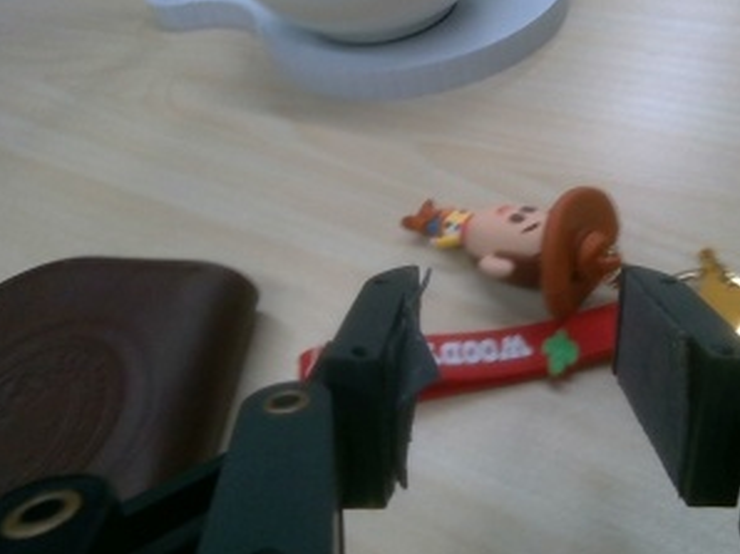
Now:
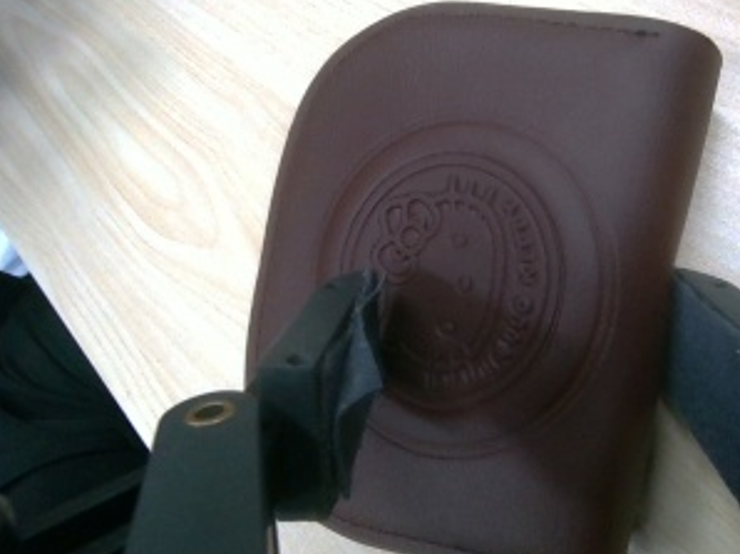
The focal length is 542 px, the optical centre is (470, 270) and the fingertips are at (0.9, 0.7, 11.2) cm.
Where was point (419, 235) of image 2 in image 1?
[25, 396]
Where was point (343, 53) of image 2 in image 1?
out of view
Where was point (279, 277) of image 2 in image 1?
out of view
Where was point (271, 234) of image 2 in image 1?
out of view
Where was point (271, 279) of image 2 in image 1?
out of view
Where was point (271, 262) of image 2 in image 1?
out of view
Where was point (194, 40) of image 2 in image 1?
out of view
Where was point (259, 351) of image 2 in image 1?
out of view
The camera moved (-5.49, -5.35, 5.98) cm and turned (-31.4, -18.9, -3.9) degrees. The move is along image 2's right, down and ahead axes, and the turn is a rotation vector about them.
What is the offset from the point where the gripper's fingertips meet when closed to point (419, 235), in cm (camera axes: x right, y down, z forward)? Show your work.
Match in image 1: (25, 396)
Lens distortion: small
Without the rotation = (25, 396) rotated by (31.4, 18.9, 3.9) degrees = (262, 71)
Parallax in y = 71 - 235 = -164 px
Pixels from centre = 71 - 270 = -199 px
Depth = (focal length * move down - pixels from centre * move ahead) / parallax = (542 * (-5.35) - (-199) * 5.98) / (-164) = (-2899.7 - (-1190.02)) / (-164) = -1709.68 / (-164) = 10.4 cm
Right of the camera = (x - centre x) * depth / focal length = (419 - 470) * 10.4 / 542 = -1.0 cm
Down from the camera = (y - centre y) * depth / focal length = (235 - 270) * 10.4 / 542 = -0.7 cm
From the fingertips = (right, down, depth) - fingertips = (-1.0, -0.7, 10.4) - (0.9, 0.7, 11.2) = (-1.9, -1.4, -0.8) cm
Between the fingers? maybe
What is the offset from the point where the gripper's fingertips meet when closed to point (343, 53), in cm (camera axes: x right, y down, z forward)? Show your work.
Match in image 1: out of view, so can't triangulate
Depth ~ 11.9 cm
Right of the camera = (x - centre x) * depth / focal length = (343 - 470) * 11.9 / 542 = -2.8 cm
Down from the camera = (y - centre y) * depth / focal length = (53 - 270) * 11.9 / 542 = -4.8 cm
From the fingertips = (right, down, depth) - fingertips = (-2.8, -4.8, 11.9) - (0.9, 0.7, 11.2) = (-3.7, -5.5, 0.7) cm
Between the fingers? no
